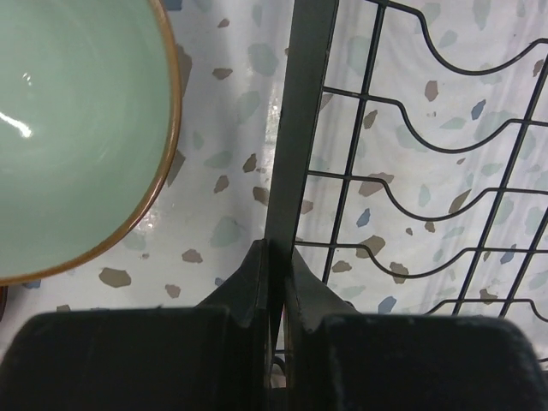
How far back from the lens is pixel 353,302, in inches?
Pixel 353,302 sits about 8.6 in away.
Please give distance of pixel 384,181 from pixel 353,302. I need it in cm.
roughly 8.3 cm
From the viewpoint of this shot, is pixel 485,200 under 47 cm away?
Yes.
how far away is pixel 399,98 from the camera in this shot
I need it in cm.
17.1 cm, roughly.
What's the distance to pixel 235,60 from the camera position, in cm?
The camera is 15.0 cm from pixel 235,60.
